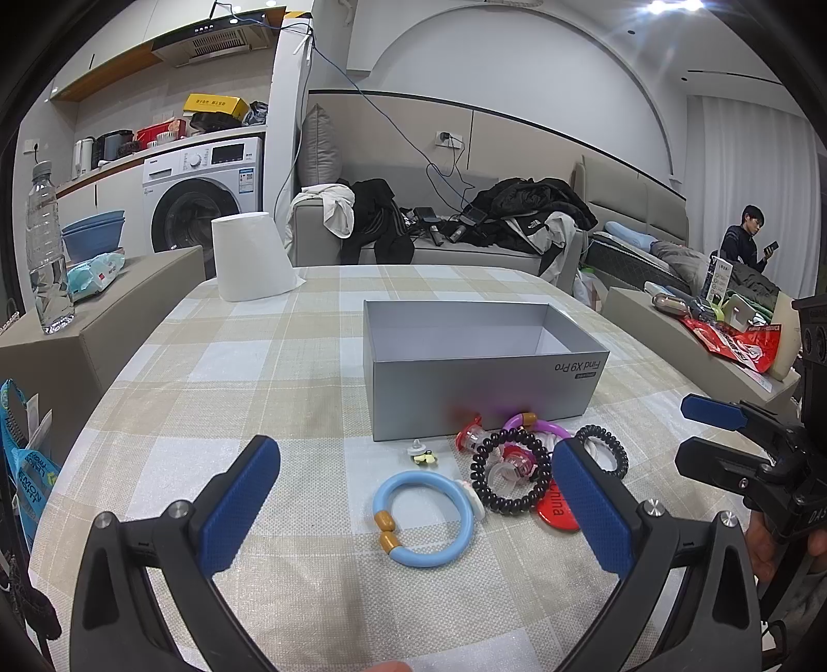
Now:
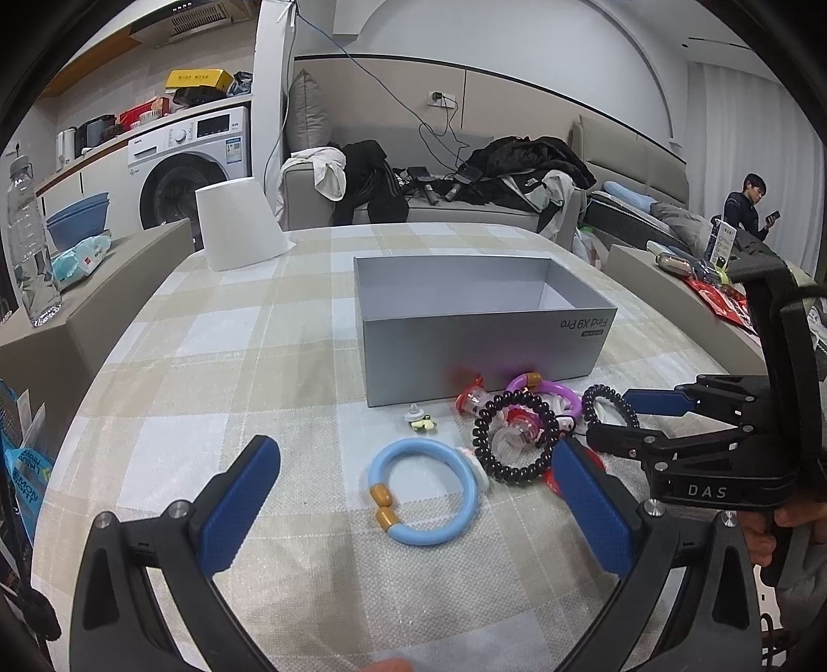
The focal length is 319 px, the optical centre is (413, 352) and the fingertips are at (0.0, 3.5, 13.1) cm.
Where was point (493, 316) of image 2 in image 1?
[493, 360]
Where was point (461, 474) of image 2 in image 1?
[459, 504]
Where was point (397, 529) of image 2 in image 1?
[398, 552]
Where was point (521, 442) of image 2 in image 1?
[516, 476]
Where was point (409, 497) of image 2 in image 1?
[411, 524]
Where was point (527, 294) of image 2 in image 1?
[526, 339]
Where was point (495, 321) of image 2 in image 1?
[495, 365]
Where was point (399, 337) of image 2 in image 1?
[405, 377]
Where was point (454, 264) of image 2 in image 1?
[458, 309]
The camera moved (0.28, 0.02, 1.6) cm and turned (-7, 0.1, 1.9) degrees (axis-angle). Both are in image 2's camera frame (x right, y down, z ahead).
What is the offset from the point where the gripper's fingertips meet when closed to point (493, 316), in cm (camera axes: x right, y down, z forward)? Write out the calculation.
In image 1: (493, 360)
Lens distortion: small
Corrected for the turn = (493, 360) rotated by (7, -0.1, -1.9) degrees = (492, 318)
Shift in y = 318 - 316 = 2 px, too small to triangulate
Depth ≈ 17.7 cm
Right of the camera = (x - centre x) * depth / focal length = (493 - 413) * 17.7 / 319 = 4.4 cm
Down from the camera = (y - centre y) * depth / focal length = (316 - 352) * 17.7 / 319 = -2.0 cm
Offset = (right, down, depth) - fingertips = (4.4, -2.0, 17.7) - (0.0, 3.5, 13.1) = (4.4, -5.5, 4.6) cm
Between the fingers? no
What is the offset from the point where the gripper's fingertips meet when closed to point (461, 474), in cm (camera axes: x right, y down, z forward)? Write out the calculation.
In image 1: (459, 504)
Lens distortion: too large to triangulate
Depth ≈ 15.4 cm
Right of the camera ≈ 2.4 cm
Down from the camera ≈ 6.3 cm
Offset = (right, down, depth) - fingertips = (2.4, 6.3, 15.4) - (0.0, 3.5, 13.1) = (2.4, 2.8, 2.3) cm
Between the fingers? no
